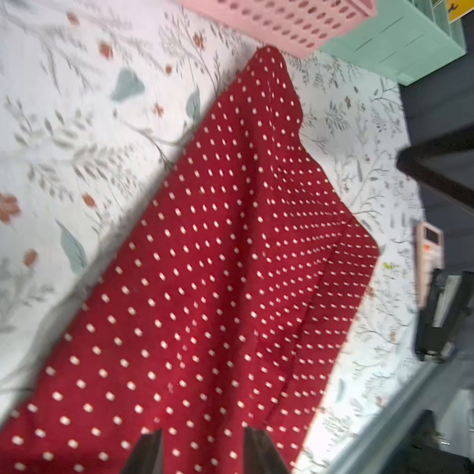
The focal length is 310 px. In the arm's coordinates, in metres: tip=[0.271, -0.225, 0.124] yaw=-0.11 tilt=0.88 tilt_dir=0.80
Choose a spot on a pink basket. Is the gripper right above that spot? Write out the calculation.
Pink basket: at (295, 25)
Spot straight below the gripper: (90, 394)
Error right in the image ≈ 0.169 m
Error up in the image ≈ 0.311 m
Image right, in the arm's axes = (cos(yaw), sin(yaw)) = (cos(-0.11), sin(-0.11)) = (0.994, -0.110)
Image up, in the arm's axes = (-sin(yaw), cos(yaw)) = (0.110, 0.994)
Move = error right × image right + error up × image up = 0.169 × (0.994, -0.110) + 0.311 × (0.110, 0.994) = (0.202, 0.291) m
Goal = tip + move = (0.271, -0.225) + (0.202, 0.291) = (0.473, 0.066) m
Length of the move = √(0.202² + 0.291²) = 0.354 m
Lined up (within 0.02 m)? 0.354 ≥ 0.02, so no
